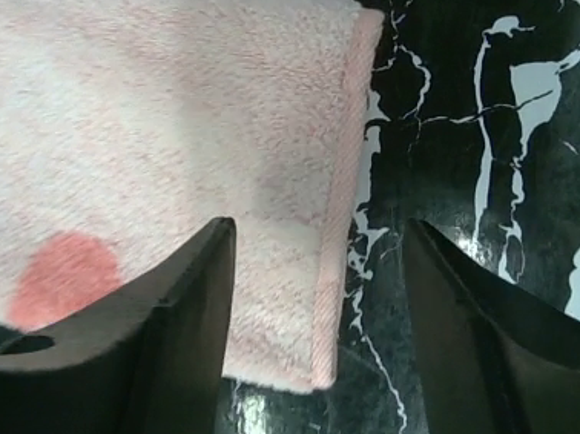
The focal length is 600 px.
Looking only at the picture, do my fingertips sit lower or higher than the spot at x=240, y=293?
The fingertips are higher in the picture.
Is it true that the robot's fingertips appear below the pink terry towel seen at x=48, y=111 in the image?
Yes.
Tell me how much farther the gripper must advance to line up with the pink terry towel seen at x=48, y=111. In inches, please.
Around 1.5 inches forward.
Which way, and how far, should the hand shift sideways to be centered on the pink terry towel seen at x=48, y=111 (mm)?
From here, 77 millimeters left.
